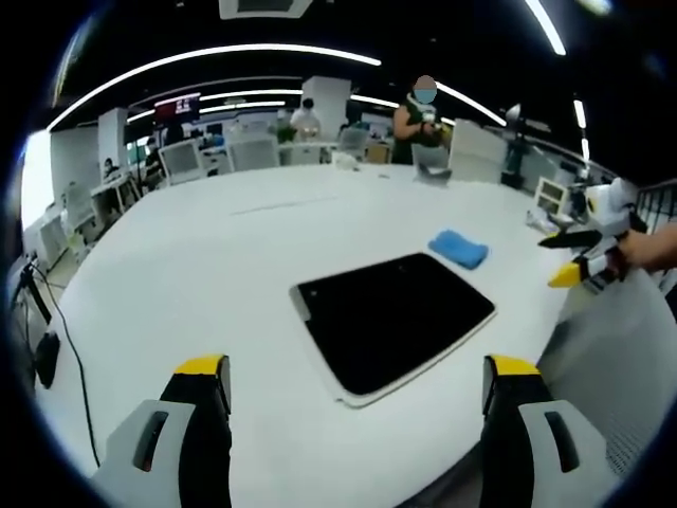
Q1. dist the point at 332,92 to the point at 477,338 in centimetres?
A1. It comes to 606 centimeters.

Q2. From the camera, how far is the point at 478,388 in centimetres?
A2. 16 centimeters or so.

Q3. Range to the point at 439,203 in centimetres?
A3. Around 66 centimeters.

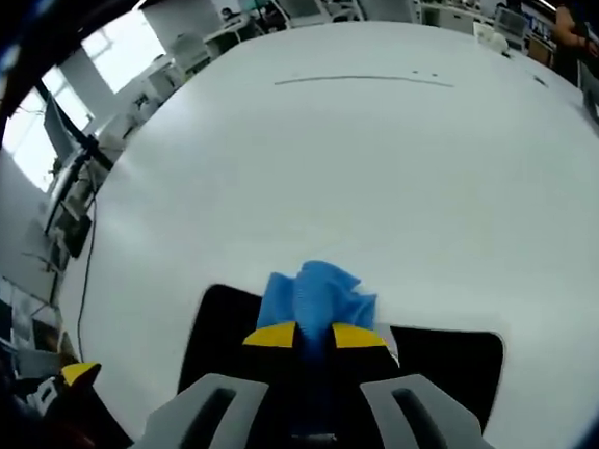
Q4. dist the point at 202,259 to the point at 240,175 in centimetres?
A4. It comes to 10 centimeters.

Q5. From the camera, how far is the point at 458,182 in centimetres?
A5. 15 centimeters or so.

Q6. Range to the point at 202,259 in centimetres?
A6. Around 18 centimeters.

